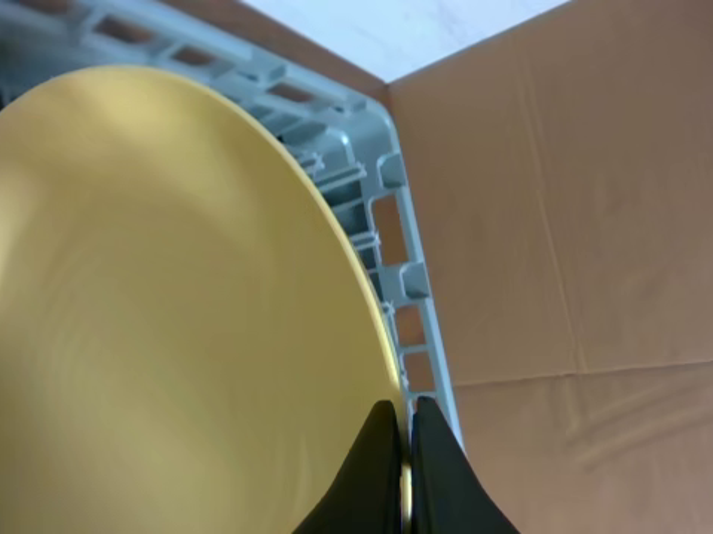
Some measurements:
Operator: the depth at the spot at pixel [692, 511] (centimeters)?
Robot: 46.2
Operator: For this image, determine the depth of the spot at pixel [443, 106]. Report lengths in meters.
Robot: 0.608
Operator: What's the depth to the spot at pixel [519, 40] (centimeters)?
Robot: 54.8
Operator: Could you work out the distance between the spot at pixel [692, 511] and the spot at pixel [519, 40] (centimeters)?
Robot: 54.5
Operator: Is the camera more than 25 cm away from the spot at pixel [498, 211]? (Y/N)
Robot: Y.
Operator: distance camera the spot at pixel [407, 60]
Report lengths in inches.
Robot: 23.5
